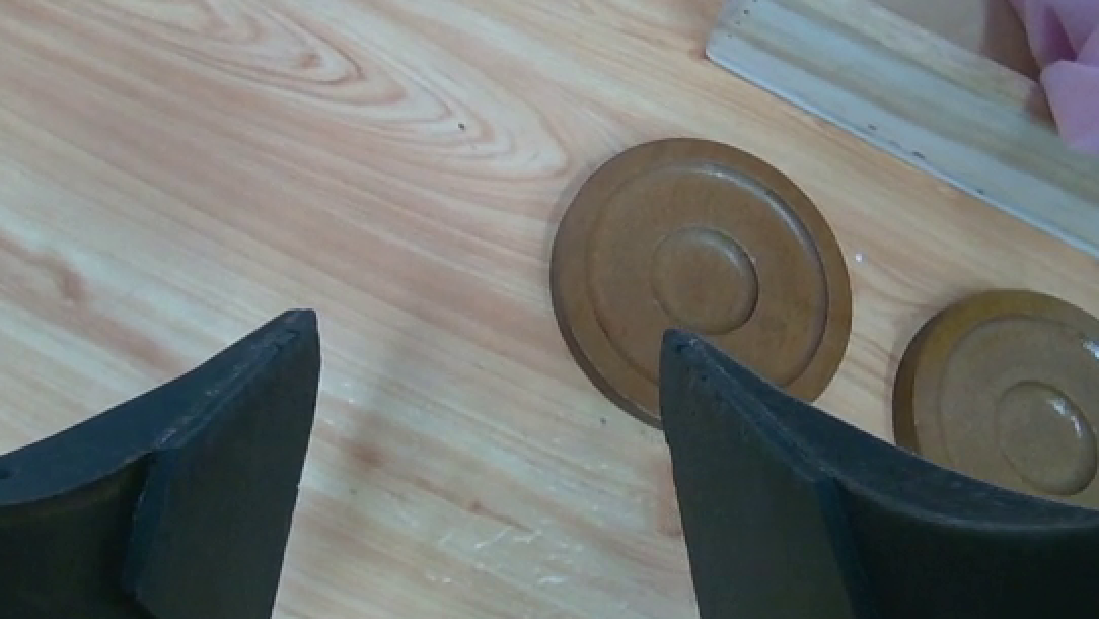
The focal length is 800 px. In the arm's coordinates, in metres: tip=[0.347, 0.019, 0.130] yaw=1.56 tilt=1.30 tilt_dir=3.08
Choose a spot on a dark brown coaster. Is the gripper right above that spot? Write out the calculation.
Dark brown coaster: at (692, 236)
Going straight down, the gripper lands at: (430, 446)
Offset right in the image ≈ 0.090 m
Offset up in the image ≈ 0.078 m
Image right, in the arm's axes = (cos(yaw), sin(yaw)) = (cos(1.56), sin(1.56)) = (0.011, 1.000)
Image up, in the arm's axes = (-sin(yaw), cos(yaw)) = (-1.000, 0.011)
Move = offset right * image right + offset up * image up = 0.090 * (0.011, 1.000) + 0.078 * (-1.000, 0.011) = (-0.077, 0.091) m
Goal = tip + move = (0.347, 0.019) + (-0.077, 0.091) = (0.270, 0.110) m
Length of the move = sqrt((-0.077)^2 + 0.091^2) = 0.119 m
Lined up (within 0.02 m)? 0.119 >= 0.02, so no
